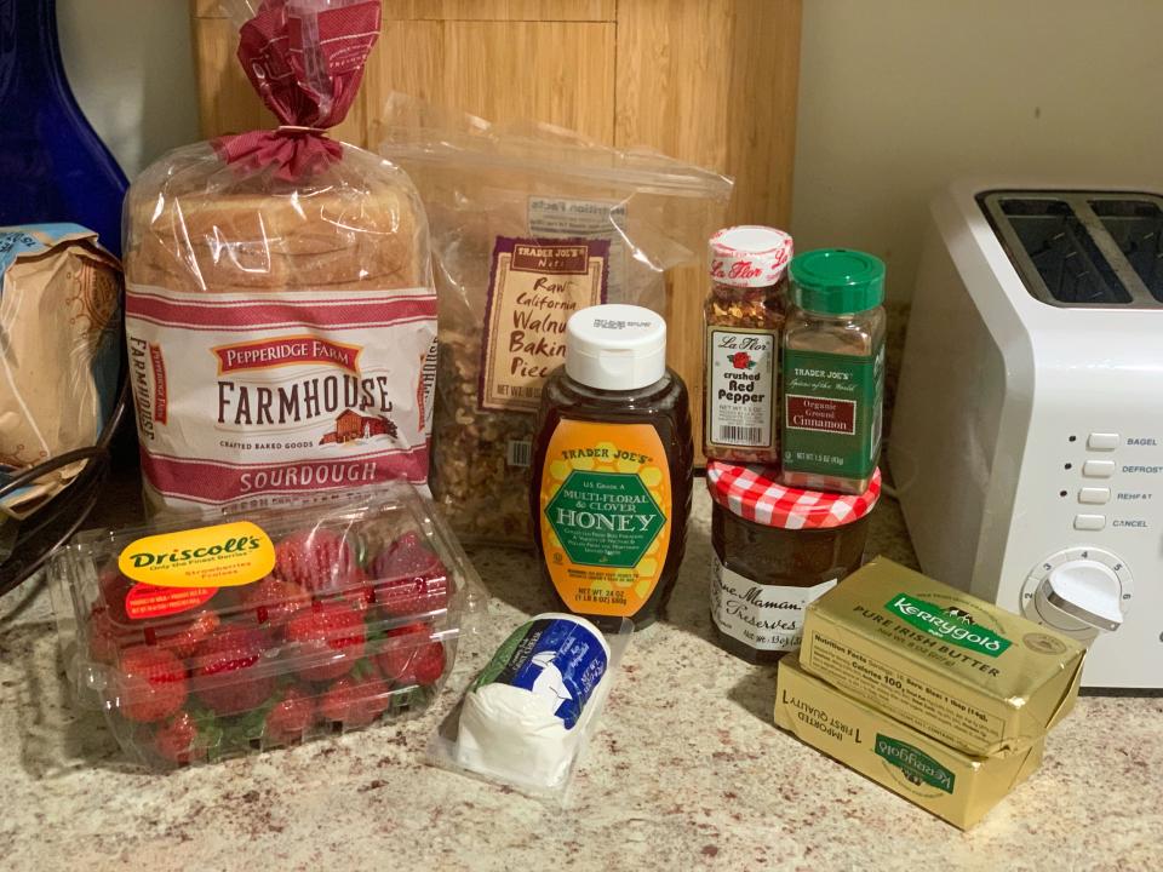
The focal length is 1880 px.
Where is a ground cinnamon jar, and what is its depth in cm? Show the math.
Location: (832, 369)
Opposite edges: (828, 488), (837, 248)
Size in the image = sqrt((837 - 828)^2 + (488 - 248)^2) = 240 px
Real size: about 10.8 cm
Distance from the camera = focal length * real size / size in the image = 1880 * 10.8 / 240 = 84.6 cm
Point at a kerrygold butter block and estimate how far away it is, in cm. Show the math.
Location: (940, 658)
Opposite edges: (807, 612), (1071, 706)
Size in the image = sqrt((1071 - 807)^2 + (706 - 612)^2) = 280 px
Real size: about 12.0 cm
Distance from the camera = focal length * real size / size in the image = 1880 * 12.0 / 280 = 80.6 cm
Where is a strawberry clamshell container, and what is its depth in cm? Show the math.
Location: (264, 624)
Opposite edges: (64, 653), (482, 587)
Size in the image = sqrt((482 - 64)^2 + (653 - 587)^2) = 423 px
Real size: about 18.8 cm
Distance from the camera = focal length * real size / size in the image = 1880 * 18.8 / 423 = 83.6 cm
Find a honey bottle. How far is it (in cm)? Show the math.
Location: (612, 469)
Opposite edges: (609, 629), (614, 304)
Size in the image = sqrt((614 - 609)^2 + (629 - 304)^2) = 325 px
Real size: about 15.3 cm
Distance from the camera = focal length * real size / size in the image = 1880 * 15.3 / 325 = 88.5 cm
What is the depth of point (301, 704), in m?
0.833
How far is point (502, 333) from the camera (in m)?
0.956
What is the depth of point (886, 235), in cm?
107.4
